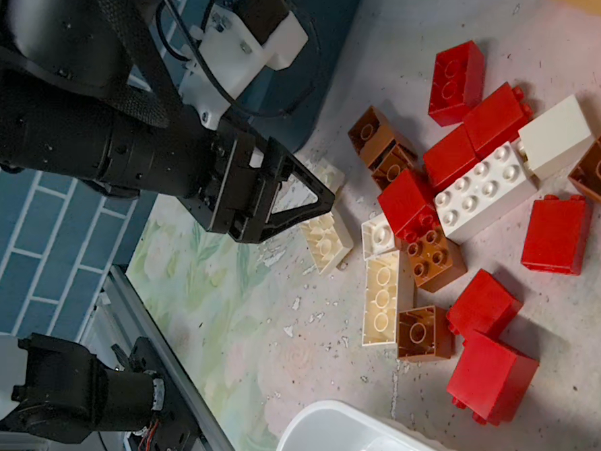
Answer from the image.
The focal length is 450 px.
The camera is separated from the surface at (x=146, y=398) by 53.5 centimeters.
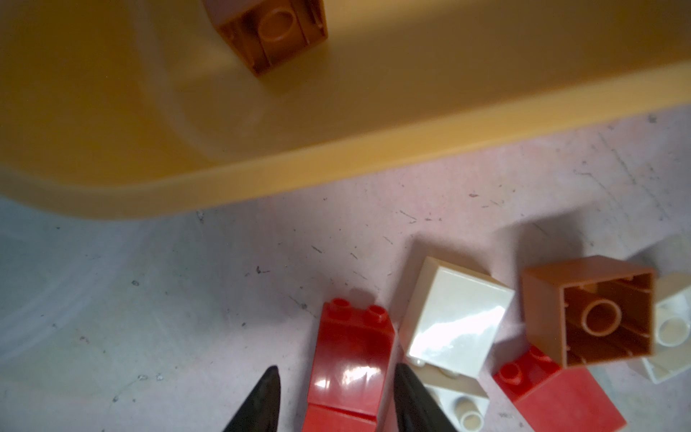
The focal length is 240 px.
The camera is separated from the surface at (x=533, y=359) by 10.6 centimeters.
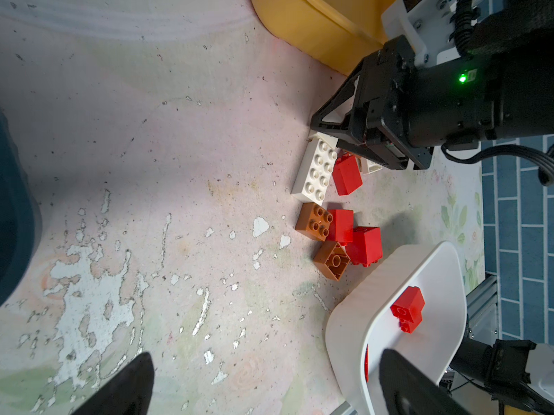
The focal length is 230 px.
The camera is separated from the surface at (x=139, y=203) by 18.0 centimeters.
